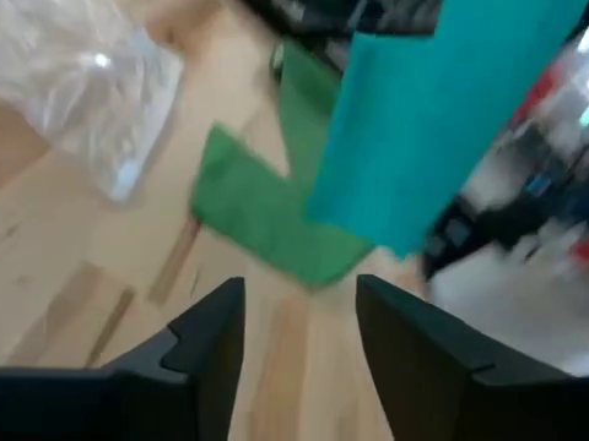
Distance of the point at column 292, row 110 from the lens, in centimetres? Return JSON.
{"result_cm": 41.6}

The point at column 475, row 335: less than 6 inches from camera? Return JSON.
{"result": true}

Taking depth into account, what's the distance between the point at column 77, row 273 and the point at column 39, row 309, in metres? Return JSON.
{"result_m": 0.022}

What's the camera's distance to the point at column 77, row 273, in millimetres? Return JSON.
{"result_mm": 163}

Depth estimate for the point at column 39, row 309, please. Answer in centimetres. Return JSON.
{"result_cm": 14.5}

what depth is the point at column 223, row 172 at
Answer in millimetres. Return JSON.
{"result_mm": 279}

